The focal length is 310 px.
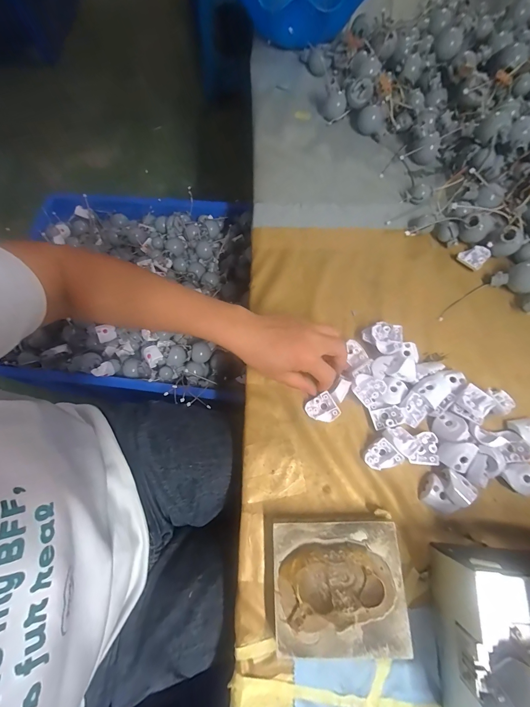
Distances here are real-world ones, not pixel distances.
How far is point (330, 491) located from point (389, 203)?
1.278ft

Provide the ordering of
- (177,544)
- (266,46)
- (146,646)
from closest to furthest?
(146,646), (177,544), (266,46)

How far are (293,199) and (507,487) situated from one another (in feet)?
1.43

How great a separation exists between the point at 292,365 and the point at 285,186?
11.46 inches

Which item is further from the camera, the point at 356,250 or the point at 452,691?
the point at 356,250

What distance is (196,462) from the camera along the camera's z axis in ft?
1.24

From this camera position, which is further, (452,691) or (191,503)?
(191,503)

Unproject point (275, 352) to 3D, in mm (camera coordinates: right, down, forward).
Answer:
(11, -1, 305)

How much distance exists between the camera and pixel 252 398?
0.35 metres

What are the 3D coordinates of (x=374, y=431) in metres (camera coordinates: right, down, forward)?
(0.120, 0.086, 0.337)

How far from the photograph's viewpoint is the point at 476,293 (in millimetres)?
393

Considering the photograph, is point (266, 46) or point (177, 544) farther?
point (266, 46)

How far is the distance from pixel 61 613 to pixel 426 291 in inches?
18.42

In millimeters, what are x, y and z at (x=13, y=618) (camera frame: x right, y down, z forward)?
(-156, 164, 191)

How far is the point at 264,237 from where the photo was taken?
42.2 cm

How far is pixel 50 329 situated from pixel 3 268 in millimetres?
395

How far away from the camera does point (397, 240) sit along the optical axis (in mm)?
416

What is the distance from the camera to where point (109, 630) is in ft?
1.02

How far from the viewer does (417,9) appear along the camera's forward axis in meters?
0.59

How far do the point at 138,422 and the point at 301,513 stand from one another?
9.40 inches

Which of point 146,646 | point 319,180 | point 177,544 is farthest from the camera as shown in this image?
point 319,180

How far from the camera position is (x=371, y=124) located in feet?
1.54

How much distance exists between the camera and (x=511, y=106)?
1.433 ft
